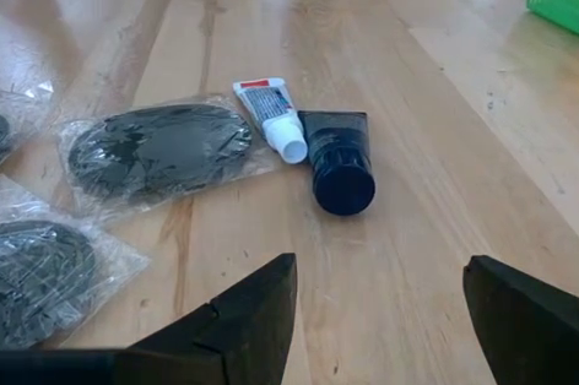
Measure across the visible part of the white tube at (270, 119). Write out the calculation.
Actual size ~ 2.5 cm
Edges: (257, 128), (292, 106)
Size in pixels = sqrt((292 - 257)**2 + (128 - 106)**2) = 41 px
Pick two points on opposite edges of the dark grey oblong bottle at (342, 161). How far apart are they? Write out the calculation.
Actual size ~ 2.9 cm
Edges: (311, 165), (369, 158)
Size in pixels = sqrt((369 - 311)**2 + (165 - 158)**2) = 58 px
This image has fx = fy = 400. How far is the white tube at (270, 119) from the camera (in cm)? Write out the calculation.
Distance from the camera = focal length * actual size / size in pixels = 400 * 2.5 / 41 = 24.4 cm
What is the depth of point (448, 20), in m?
0.43
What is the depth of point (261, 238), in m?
0.19
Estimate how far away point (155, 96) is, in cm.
27.7
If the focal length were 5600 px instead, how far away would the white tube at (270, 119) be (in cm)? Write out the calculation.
Distance from the camera = focal length * actual size / size in pixels = 5600 * 2.5 / 41 = 341.5 cm
